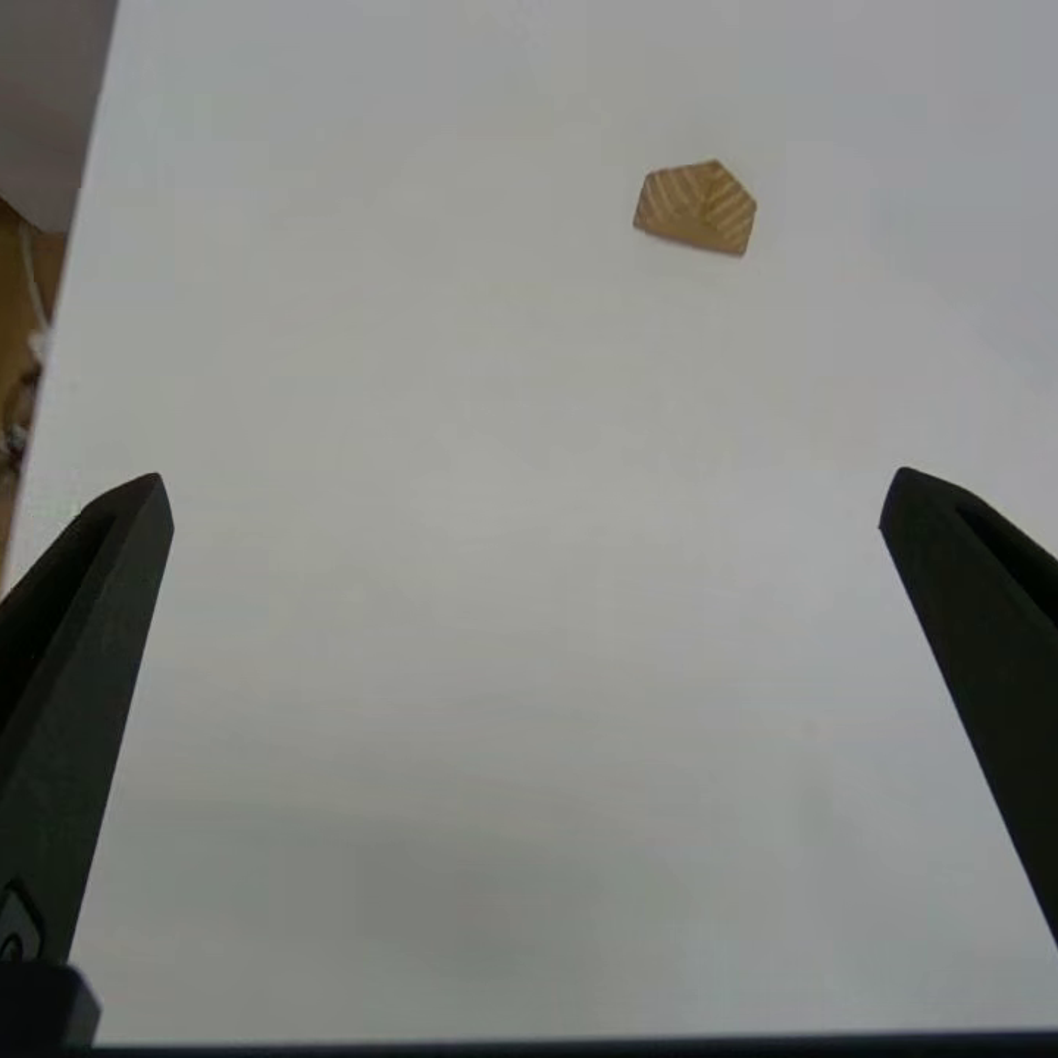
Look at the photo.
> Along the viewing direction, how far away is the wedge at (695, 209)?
I'd say 38.5 cm.
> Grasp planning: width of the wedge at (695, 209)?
3.4 cm or so.
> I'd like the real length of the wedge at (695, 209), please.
About 4.8 cm, I think.
